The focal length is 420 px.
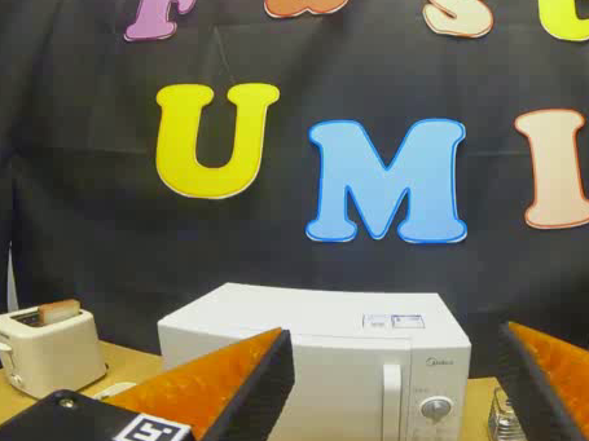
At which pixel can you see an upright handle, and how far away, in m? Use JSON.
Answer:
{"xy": [391, 409], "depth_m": 0.468}

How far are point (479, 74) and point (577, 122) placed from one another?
0.852 ft

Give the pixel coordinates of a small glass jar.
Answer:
(508, 422)

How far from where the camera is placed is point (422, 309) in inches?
23.73

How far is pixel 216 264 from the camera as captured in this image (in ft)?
3.083

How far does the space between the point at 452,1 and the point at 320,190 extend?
24.90 inches

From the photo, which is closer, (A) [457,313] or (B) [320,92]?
(A) [457,313]

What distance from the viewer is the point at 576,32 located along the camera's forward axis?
30.32 inches

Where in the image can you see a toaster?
[45,348]

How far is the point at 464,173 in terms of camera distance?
2.704 ft

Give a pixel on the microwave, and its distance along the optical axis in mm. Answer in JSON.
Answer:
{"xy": [333, 374], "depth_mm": 482}

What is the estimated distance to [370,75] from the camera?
0.894 metres

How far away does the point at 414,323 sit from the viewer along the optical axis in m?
0.541

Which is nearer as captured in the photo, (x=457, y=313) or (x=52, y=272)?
(x=457, y=313)

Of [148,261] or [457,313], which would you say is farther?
[148,261]

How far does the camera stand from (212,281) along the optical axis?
3.081ft

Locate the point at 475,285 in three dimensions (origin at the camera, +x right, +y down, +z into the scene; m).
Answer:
(0.359, 0.161, 0.798)

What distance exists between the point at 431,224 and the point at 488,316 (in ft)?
0.828

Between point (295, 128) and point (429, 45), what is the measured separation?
38.4 cm

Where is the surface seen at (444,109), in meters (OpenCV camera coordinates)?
(0.321, -0.276, 0.847)

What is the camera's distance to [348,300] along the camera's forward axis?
0.678m
